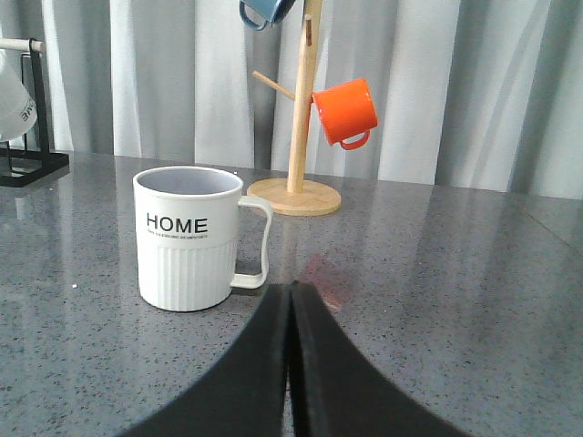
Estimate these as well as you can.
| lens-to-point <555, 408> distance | 282 mm. |
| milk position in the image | No milk visible. |
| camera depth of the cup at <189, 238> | 322 mm. |
